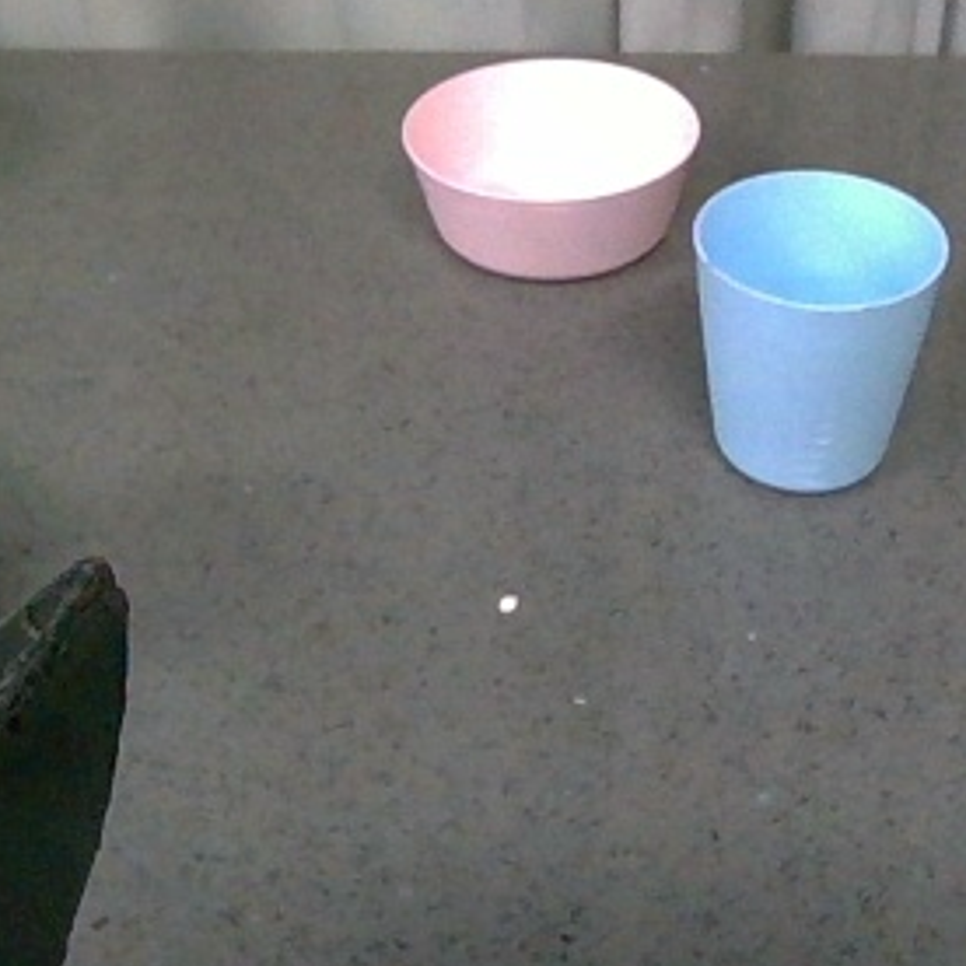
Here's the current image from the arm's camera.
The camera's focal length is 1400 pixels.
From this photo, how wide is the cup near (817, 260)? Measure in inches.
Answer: 2.6 inches.
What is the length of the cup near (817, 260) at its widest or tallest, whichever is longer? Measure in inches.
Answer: 4.0 inches.
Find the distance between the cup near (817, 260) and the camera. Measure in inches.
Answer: 18.2 inches.
